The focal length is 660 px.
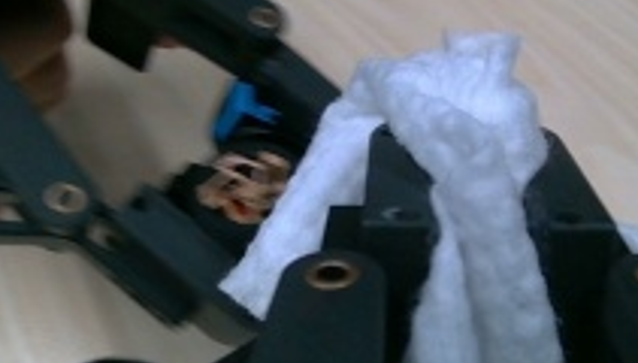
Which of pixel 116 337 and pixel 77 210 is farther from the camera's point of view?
pixel 116 337

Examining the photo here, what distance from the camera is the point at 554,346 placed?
2.95 inches

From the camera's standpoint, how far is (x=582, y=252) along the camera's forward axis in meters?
0.07

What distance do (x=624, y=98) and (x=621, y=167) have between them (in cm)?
3.1

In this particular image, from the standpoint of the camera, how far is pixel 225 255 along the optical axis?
12.4 cm

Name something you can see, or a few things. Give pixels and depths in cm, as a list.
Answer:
- bunched white wipe (464, 213): 8.0 cm

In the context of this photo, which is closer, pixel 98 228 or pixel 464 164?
pixel 464 164

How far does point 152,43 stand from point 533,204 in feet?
0.38

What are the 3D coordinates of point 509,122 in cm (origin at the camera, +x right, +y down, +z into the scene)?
(2.6, -0.8, 8.6)

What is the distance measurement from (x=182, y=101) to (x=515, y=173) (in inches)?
6.35

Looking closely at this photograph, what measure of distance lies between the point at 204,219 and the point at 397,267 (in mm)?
62

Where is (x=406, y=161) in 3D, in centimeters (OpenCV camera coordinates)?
(1.2, -0.3, 8.6)

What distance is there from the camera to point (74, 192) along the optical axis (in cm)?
11.7

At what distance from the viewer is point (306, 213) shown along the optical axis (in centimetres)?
9.6

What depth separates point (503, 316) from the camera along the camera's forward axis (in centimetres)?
7.5

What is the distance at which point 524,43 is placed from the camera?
0.23m

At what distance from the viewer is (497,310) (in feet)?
0.25

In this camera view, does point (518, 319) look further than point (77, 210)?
No
